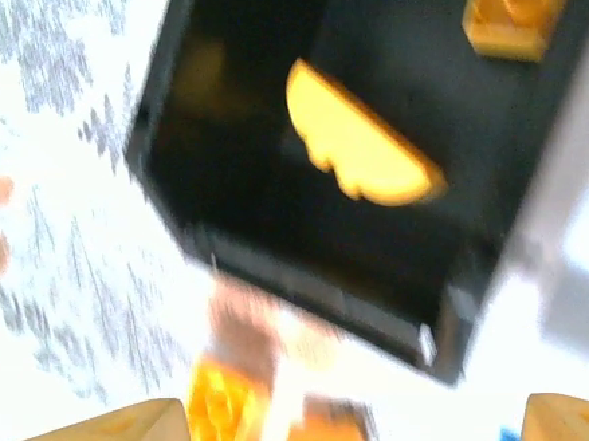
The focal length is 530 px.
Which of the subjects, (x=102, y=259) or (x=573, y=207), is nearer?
(x=573, y=207)

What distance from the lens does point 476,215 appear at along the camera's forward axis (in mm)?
191

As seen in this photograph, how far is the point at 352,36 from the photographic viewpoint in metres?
0.214

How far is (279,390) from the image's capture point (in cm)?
23.8

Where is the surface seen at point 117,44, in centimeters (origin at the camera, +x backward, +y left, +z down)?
(-28.0, 9.1, -9.1)

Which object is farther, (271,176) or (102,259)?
(102,259)

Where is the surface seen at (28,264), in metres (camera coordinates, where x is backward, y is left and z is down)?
(-0.314, 0.151, 0.025)

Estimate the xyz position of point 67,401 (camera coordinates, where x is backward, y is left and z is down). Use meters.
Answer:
(-0.301, 0.124, 0.100)

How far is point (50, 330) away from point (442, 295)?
0.223 m

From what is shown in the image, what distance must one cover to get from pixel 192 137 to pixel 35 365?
0.205m

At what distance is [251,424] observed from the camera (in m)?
0.227

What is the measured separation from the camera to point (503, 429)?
191mm

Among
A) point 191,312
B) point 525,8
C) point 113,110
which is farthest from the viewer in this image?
point 113,110

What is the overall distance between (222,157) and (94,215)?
0.398 ft

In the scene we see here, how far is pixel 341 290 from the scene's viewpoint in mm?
175

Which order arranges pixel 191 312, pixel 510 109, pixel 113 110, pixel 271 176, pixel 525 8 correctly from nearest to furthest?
pixel 525 8
pixel 510 109
pixel 271 176
pixel 191 312
pixel 113 110

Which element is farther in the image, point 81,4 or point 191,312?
point 81,4

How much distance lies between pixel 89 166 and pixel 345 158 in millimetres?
164

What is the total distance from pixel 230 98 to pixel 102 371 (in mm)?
176

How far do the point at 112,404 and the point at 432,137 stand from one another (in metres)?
0.215

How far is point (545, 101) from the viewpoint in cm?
11.3

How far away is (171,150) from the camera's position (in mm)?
176

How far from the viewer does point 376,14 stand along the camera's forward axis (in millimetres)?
209
